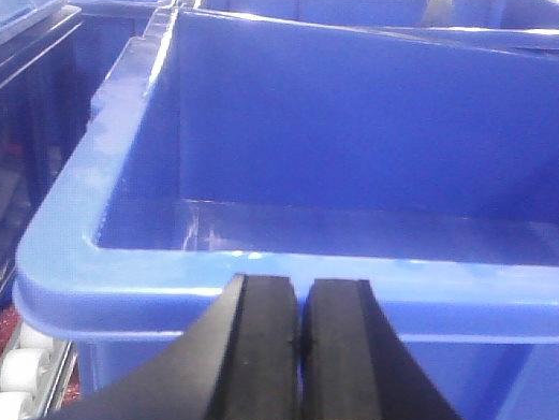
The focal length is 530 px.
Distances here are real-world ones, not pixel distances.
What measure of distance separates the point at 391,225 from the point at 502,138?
0.130 m

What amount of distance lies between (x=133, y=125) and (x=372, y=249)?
0.292m

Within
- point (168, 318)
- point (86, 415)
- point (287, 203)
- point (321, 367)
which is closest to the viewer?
point (86, 415)

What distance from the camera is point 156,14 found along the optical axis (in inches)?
15.68

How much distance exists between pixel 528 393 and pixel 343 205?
0.338 meters

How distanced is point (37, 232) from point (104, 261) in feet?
0.076

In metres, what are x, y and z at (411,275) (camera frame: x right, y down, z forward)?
(0.036, 0.018, 0.145)

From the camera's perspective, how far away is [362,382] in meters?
0.080

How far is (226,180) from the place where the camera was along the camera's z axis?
49.1cm

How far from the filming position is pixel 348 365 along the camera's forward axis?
3.33 inches

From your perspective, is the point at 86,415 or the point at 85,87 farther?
the point at 85,87

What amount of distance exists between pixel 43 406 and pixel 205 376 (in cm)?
30.3

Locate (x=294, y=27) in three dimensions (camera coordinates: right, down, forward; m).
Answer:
(0.012, -0.150, 0.431)

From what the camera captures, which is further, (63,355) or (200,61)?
(200,61)

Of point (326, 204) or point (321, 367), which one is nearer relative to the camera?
point (321, 367)

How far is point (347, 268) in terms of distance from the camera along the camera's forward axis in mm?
140

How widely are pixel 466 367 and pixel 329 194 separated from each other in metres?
0.339

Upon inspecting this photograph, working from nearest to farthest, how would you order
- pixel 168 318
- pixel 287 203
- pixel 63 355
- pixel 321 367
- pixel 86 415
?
pixel 86 415 < pixel 321 367 < pixel 168 318 < pixel 63 355 < pixel 287 203

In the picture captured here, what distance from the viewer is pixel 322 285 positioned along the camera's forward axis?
0.351ft

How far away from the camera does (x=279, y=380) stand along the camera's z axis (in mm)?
84

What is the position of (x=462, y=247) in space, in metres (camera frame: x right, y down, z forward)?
(0.165, 0.034, 0.477)

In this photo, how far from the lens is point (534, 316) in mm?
142

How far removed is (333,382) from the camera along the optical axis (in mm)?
81
